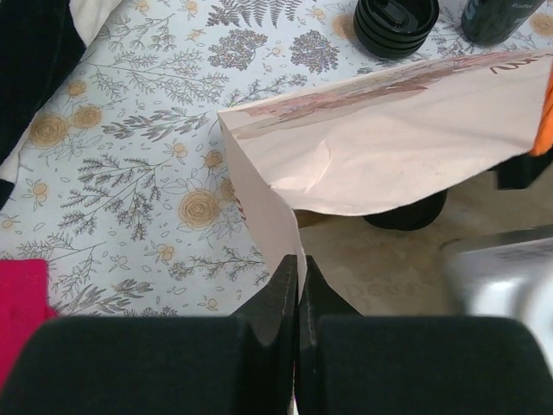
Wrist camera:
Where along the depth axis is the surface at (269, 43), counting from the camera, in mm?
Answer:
444 mm.
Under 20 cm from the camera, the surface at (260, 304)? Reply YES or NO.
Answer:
YES.
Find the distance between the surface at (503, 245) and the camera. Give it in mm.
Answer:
94 mm.
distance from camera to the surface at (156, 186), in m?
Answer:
0.385 m.
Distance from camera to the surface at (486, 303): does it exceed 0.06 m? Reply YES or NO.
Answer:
YES.
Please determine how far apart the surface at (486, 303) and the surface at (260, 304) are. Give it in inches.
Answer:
2.0 in.
